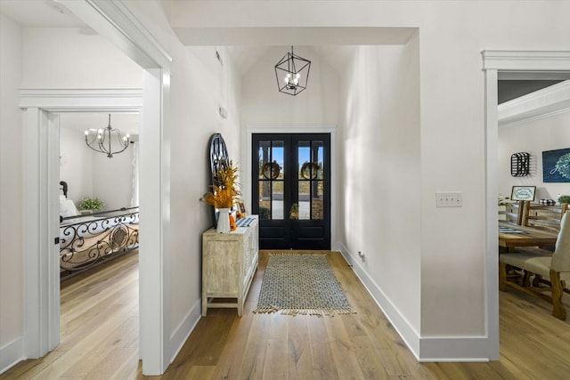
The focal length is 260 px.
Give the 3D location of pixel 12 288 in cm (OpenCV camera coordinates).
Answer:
(-194, 70, 188)

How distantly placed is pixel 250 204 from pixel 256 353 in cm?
332

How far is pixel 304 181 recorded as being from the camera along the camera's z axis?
5.14 meters

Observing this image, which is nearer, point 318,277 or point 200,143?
point 200,143

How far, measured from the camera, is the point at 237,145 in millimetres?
4777

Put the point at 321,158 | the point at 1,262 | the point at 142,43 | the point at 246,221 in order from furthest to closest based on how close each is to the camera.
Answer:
1. the point at 321,158
2. the point at 246,221
3. the point at 1,262
4. the point at 142,43

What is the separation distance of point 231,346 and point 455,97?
255cm

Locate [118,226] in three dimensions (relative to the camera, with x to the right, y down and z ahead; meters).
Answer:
(-2.84, 0.62, 4.50)

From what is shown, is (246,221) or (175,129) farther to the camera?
(246,221)

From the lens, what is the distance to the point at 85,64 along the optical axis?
80.1 inches

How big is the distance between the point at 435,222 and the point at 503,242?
5.53ft

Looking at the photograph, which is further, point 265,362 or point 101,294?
point 101,294

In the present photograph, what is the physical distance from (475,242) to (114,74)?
3.00 m

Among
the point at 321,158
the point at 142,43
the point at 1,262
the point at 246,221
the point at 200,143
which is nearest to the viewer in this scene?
the point at 142,43

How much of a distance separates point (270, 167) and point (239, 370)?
12.2 ft

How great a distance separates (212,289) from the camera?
2596 millimetres

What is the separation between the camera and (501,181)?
6.14 meters

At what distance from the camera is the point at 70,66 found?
203cm

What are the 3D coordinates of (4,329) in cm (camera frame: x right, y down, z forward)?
(-194, 97, 183)

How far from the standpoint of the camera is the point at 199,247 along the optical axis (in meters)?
2.61

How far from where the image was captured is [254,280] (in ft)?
11.5

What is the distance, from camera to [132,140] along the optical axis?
23.0ft

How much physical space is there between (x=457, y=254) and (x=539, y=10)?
187 cm
